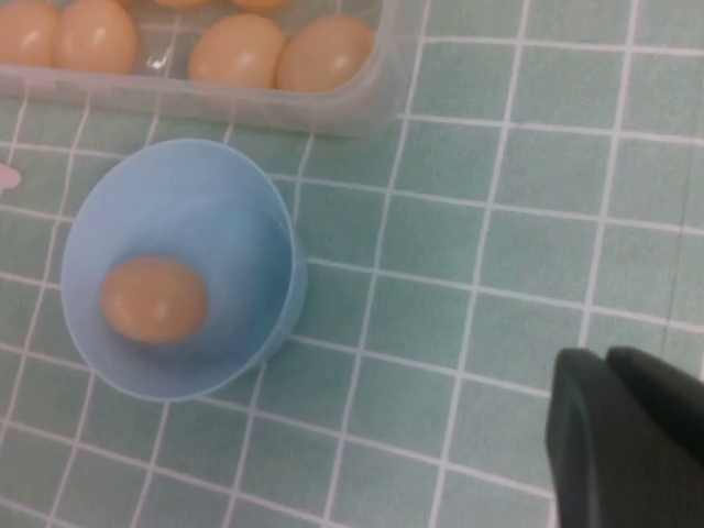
the spot at (51, 33) z-depth (inches) = 14.5
the spot at (294, 361) observed depth (inches) = 12.7
the spot at (354, 472) depth from viewpoint (inches) = 11.9
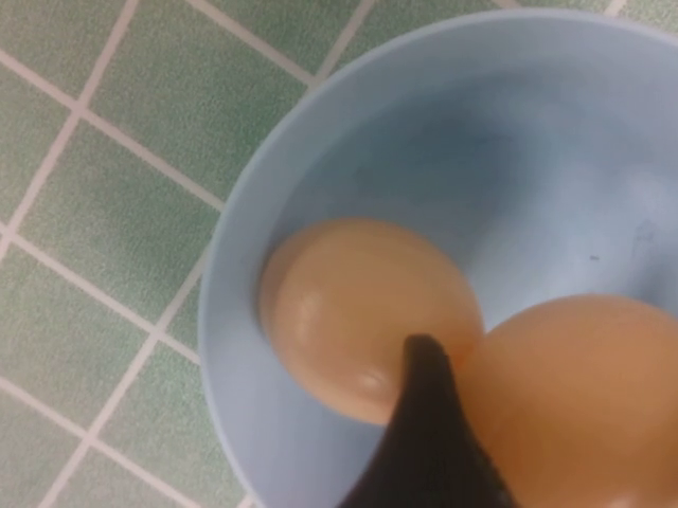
the spot at (423, 229) z-depth (inches) = 6.3
the spot at (524, 363) observed depth (inches) = 4.3
the spot at (506, 253) depth from viewpoint (inches) = 6.3
